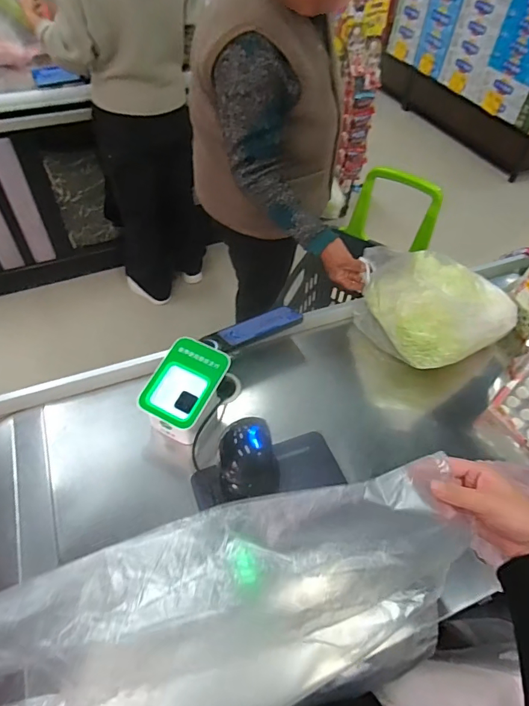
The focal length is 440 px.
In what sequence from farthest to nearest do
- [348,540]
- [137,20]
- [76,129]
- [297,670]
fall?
[76,129] → [137,20] → [297,670] → [348,540]

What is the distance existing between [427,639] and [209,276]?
183.8 cm

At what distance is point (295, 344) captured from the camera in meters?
0.895

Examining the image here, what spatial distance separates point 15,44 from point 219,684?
2.273 m

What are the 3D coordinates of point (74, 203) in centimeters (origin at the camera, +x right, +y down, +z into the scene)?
(-85.9, -67.6, 197.7)

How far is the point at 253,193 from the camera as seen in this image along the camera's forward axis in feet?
3.085

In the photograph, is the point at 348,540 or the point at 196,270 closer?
the point at 348,540

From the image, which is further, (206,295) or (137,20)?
(206,295)

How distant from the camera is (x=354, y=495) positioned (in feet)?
1.425

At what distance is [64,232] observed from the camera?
82.41 inches

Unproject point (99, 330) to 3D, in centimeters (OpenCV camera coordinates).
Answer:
(-83.8, -11.7, 223.0)

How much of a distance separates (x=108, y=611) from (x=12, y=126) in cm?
186.1

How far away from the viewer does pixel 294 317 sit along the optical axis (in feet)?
2.763

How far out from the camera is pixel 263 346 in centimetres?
88.9

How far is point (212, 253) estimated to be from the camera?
221.6 cm

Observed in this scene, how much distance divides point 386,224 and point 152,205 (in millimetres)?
1135

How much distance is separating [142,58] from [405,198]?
1311 millimetres

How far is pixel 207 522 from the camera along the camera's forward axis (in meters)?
0.459

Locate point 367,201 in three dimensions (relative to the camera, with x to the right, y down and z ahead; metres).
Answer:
(0.317, -0.466, 1.359)

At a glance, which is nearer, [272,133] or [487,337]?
[487,337]

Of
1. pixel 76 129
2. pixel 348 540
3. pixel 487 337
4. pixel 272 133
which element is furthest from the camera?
pixel 76 129

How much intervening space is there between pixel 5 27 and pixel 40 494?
1951 mm

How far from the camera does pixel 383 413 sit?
877mm
